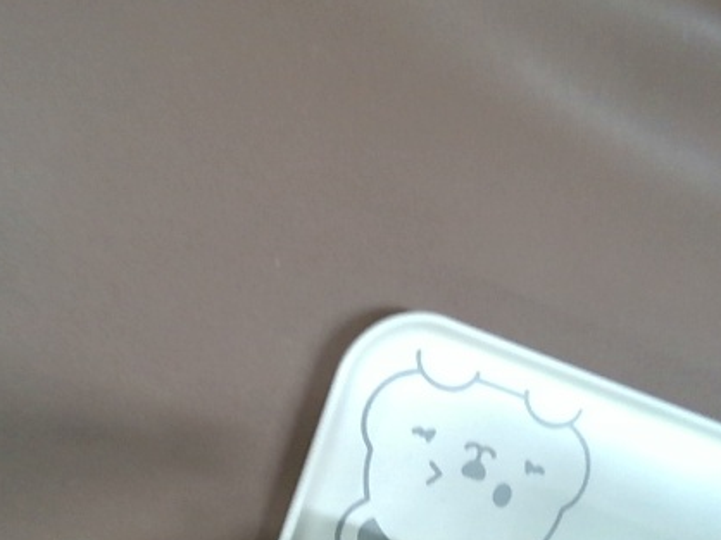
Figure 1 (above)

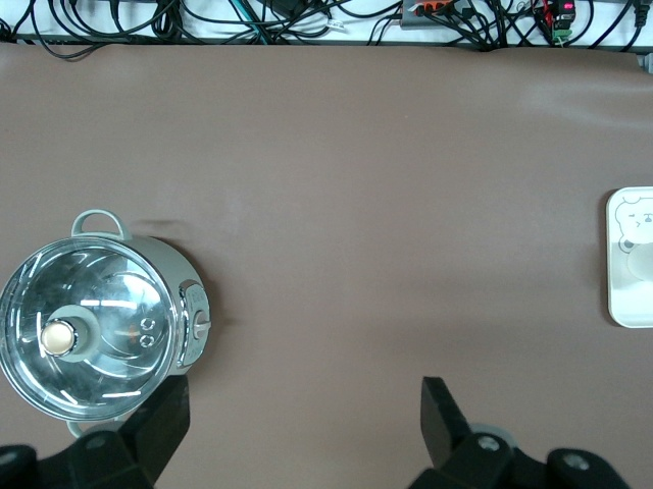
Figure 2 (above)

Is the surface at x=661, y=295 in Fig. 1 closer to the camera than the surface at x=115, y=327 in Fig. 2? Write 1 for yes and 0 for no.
1
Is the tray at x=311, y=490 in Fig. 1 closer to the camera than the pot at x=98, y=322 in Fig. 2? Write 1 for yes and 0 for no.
1
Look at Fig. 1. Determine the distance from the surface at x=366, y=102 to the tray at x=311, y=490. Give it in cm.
14.7
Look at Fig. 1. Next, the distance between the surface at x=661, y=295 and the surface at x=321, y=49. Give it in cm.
17.4
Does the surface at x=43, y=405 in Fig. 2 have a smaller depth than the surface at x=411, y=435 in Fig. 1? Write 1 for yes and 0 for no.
0
